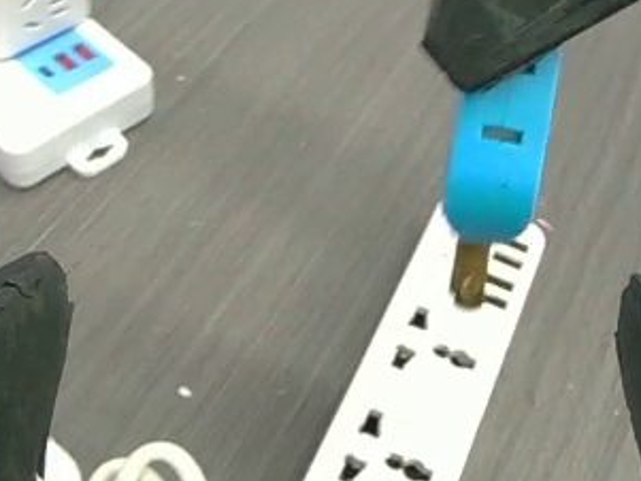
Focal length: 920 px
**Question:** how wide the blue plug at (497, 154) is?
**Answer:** 1.6 cm

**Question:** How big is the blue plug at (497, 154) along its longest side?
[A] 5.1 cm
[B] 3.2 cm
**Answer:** [B]

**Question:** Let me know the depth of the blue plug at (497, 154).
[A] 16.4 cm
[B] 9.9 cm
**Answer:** [A]

